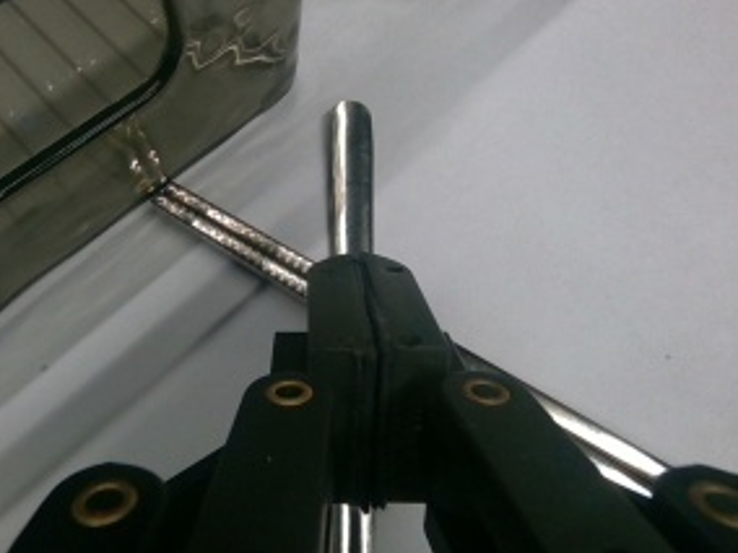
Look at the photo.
> When you look at this picture and think about how far things are from the camera, which would you say is nearer, the spot at (547,170) or the spot at (27,504)?
the spot at (27,504)
> I'd like the distance from the camera to the spot at (539,253).
0.130 metres
> Would you say the spot at (679,305) is behind the spot at (388,325), depth-wise, from the camera's view?
yep
> Judging by depth only, is the spot at (11,14) nearer to the viewer than the spot at (534,341)?
yep
> Between the spot at (539,253) and the spot at (534,341), how far is it?
0.020 metres
